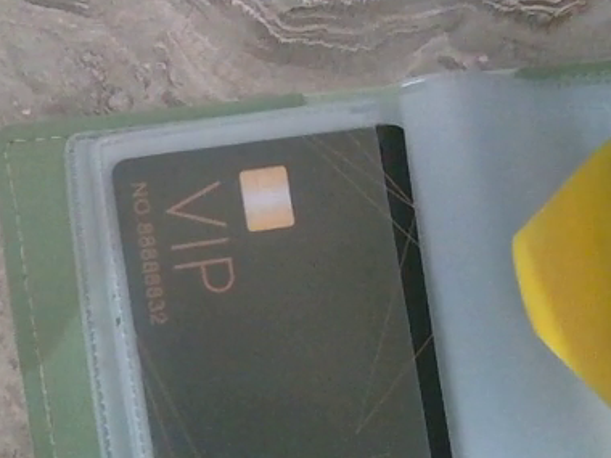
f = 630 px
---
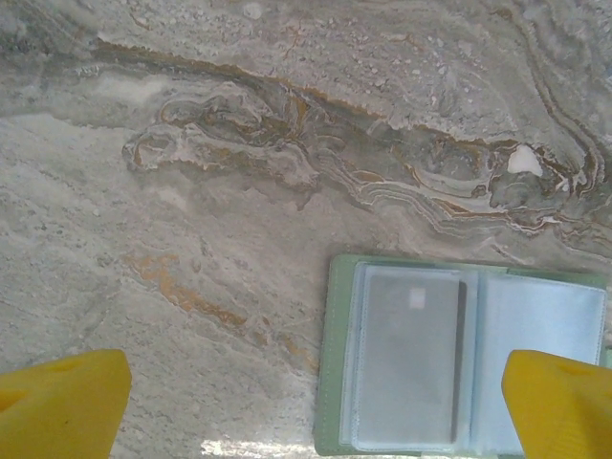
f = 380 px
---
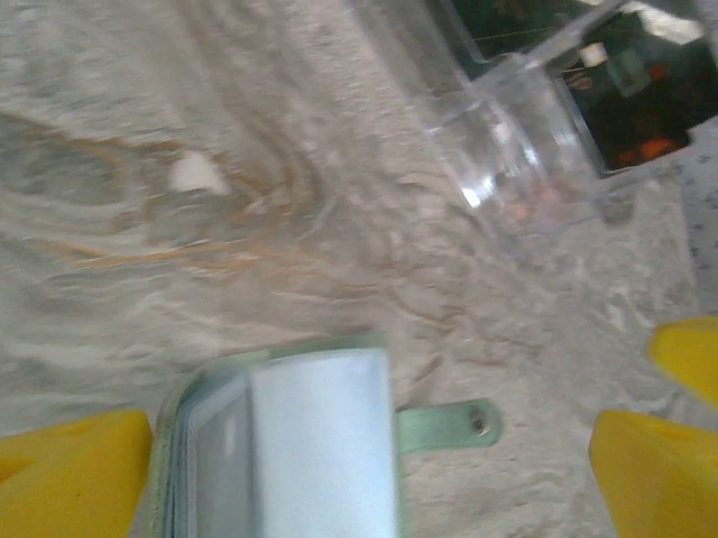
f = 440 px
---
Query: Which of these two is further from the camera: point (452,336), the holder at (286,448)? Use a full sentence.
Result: Between point (452,336) and the holder at (286,448), the one lying at greater depth is point (452,336).
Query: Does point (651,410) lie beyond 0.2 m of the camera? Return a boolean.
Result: true
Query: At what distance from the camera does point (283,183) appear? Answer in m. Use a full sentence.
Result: In camera coordinates, point (283,183) has a depth of 0.197 m.
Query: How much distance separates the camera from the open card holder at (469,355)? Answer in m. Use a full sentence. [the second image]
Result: The open card holder at (469,355) sits 0.201 m from the camera.
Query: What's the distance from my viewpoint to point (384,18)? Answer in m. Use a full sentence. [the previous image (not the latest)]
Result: The camera is separated from point (384,18) by 0.218 m.
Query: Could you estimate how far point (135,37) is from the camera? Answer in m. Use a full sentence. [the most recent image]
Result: The distance between the lens and point (135,37) is 0.166 m.
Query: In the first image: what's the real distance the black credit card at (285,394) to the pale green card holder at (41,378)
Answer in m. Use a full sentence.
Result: Taking depth into account, the black credit card at (285,394) and the pale green card holder at (41,378) are 0.046 m apart.
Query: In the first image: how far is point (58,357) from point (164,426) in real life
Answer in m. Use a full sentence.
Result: Measured in 3D, the distance from point (164,426) to point (58,357) is 0.025 m.
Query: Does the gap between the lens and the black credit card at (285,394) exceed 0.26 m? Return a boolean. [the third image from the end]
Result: false
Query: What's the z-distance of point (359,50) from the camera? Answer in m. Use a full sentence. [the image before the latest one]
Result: The picture puts point (359,50) at a depth of 0.216 m.
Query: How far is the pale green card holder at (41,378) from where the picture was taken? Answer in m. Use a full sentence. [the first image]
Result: Measured from the camera, the pale green card holder at (41,378) is 0.112 m away.
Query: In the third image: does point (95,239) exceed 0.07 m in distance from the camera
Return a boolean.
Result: true
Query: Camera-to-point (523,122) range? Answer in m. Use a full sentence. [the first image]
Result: From the look of it, point (523,122) is 0.118 m from the camera.
